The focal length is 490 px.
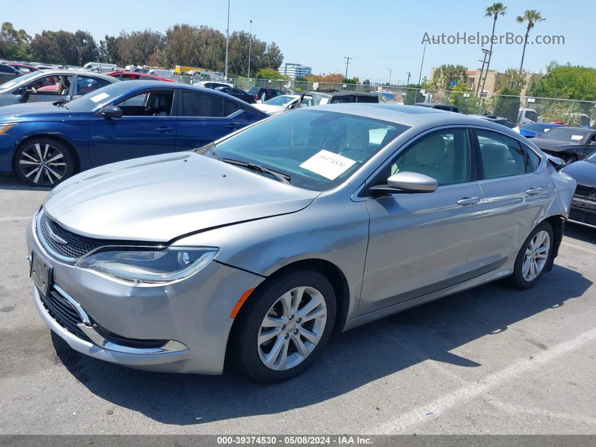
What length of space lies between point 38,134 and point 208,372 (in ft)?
17.9

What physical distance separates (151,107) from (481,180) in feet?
17.6

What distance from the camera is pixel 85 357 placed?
120 inches

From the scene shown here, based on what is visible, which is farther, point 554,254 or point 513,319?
point 554,254

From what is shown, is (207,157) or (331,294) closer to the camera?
(331,294)

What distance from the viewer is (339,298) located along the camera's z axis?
10.4 feet

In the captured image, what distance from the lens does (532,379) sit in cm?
335

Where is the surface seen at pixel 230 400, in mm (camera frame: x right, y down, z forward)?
(-382, 1003, 2771)

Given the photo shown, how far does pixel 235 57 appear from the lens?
2840 inches

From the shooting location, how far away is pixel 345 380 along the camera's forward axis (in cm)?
308

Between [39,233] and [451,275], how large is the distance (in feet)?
9.63

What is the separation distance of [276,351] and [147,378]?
2.61 ft

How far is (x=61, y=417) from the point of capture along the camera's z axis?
2.51 m

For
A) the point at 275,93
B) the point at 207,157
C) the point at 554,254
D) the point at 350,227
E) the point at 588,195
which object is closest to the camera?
the point at 350,227

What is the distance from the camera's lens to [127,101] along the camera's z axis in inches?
292

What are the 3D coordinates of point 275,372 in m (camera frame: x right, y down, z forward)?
(-0.13, 0.88, 2.89)

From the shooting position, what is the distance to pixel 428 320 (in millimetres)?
4090

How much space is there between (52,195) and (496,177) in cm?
347

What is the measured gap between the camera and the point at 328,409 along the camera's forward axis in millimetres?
2781

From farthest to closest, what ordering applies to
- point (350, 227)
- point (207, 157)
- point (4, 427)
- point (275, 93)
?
1. point (275, 93)
2. point (207, 157)
3. point (350, 227)
4. point (4, 427)

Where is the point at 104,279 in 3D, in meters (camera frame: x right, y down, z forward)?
(-0.96, 0.28, 2.43)

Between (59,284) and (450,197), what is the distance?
2.68 m

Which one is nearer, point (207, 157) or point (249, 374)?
point (249, 374)
